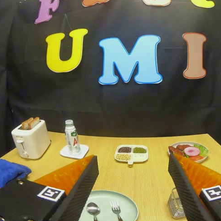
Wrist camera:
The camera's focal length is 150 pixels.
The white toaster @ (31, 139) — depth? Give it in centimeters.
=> Roughly 63.2 cm.
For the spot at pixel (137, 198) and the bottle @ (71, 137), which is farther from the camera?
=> The bottle @ (71, 137).
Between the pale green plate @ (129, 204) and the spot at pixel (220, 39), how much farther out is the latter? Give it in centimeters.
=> Roughly 28.5 cm.
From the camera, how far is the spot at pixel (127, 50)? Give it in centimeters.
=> Roughly 80.9 cm.
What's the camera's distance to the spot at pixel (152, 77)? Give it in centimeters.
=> Roughly 80.8 cm.
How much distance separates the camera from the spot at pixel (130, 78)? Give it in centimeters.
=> Roughly 84.0 cm.
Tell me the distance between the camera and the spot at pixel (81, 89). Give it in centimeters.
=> Roughly 92.2 cm.
